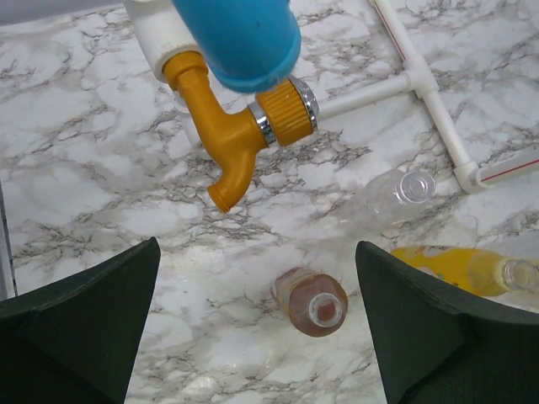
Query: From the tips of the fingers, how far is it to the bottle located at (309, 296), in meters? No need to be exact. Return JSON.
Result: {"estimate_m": 0.19}
